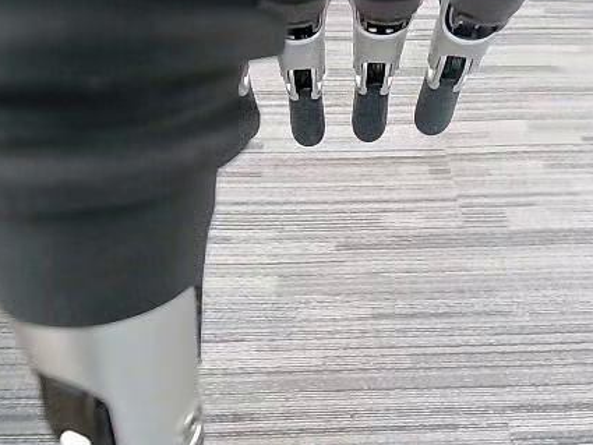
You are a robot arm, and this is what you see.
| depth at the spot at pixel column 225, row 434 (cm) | 51.7 |
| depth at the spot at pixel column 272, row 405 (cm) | 53.6 |
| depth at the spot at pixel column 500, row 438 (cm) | 52.8 |
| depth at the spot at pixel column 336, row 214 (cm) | 69.1 |
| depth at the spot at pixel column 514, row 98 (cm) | 85.8 |
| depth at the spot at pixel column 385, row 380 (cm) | 55.7 |
